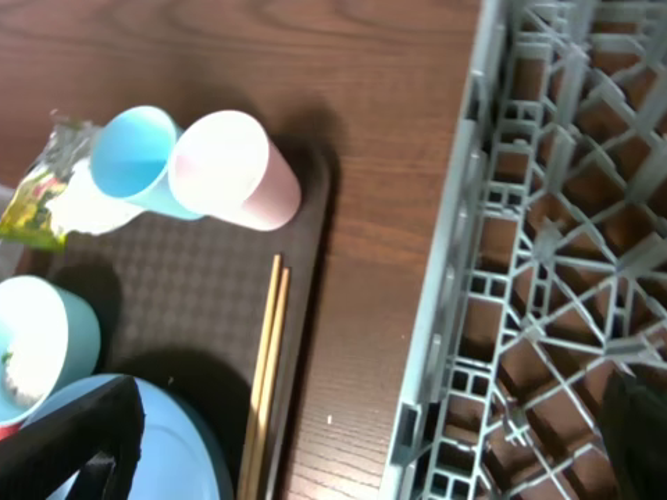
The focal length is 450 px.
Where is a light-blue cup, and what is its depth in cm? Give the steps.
Location: (136, 139)
Opposite edges: (126, 111), (151, 211)
Size in pixels = sqrt((151 - 126)^2 + (211 - 111)^2) = 103 px
True size: about 7.9 cm
Depth = focal length * true size / size in pixels = 450 * 7.9 / 103 = 34.5 cm
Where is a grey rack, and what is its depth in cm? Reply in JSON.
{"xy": [627, 259], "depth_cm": 27.7}
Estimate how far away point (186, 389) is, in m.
0.369
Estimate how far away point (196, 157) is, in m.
0.332
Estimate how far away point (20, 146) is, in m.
0.494
